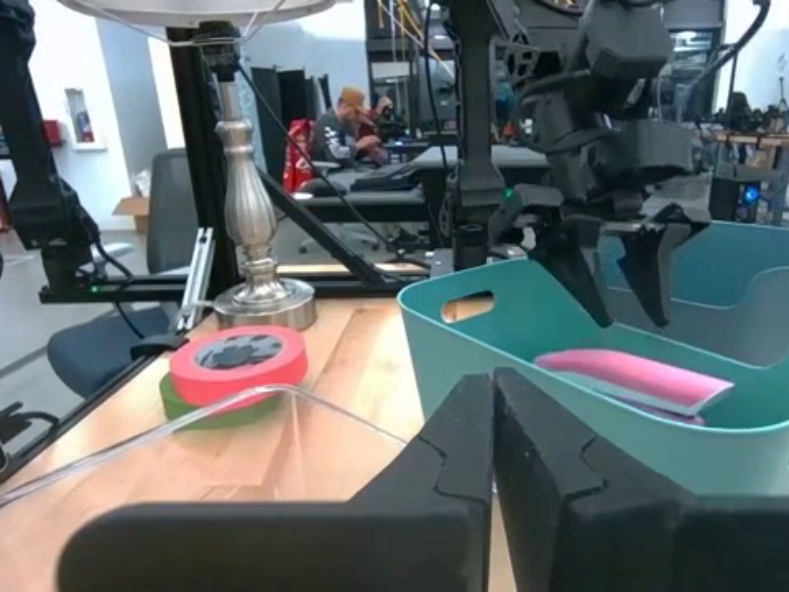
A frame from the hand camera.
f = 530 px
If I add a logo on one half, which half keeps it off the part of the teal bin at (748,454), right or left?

left

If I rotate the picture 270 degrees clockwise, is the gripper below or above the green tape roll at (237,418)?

above

